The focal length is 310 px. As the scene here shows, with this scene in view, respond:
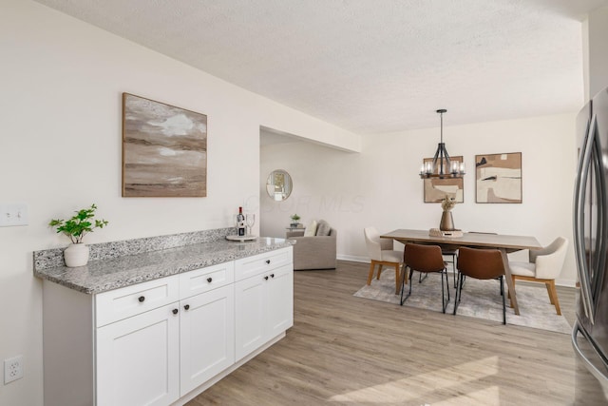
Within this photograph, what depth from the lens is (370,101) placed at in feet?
12.6

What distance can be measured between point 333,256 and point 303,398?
142 inches

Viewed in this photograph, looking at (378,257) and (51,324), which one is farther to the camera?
(378,257)

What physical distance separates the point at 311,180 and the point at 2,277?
546 cm

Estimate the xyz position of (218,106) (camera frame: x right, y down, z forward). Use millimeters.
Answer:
(-830, -926, 3027)

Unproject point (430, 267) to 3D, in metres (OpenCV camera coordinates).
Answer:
(1.48, 0.75, 3.66)

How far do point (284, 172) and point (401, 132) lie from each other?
2677 millimetres

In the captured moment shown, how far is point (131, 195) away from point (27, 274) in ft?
2.49

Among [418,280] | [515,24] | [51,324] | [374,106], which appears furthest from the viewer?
[418,280]

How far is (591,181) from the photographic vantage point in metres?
1.22

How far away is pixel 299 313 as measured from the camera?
3.49m

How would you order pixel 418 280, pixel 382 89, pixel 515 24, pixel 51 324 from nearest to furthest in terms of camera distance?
pixel 51 324
pixel 515 24
pixel 382 89
pixel 418 280

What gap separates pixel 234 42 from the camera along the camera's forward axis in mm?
2379

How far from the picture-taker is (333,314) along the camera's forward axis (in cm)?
347

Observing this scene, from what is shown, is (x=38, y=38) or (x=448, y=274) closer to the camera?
(x=38, y=38)

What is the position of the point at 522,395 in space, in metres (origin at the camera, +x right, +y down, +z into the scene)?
(1.45, 1.28, 2.09)

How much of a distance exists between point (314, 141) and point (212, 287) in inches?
121

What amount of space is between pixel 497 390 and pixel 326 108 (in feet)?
11.1

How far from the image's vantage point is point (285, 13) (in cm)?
201

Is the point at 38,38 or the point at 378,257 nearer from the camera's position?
the point at 38,38

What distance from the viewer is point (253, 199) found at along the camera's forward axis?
3.42 meters

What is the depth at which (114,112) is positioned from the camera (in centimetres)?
222

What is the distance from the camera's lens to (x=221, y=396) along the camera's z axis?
2.08 metres
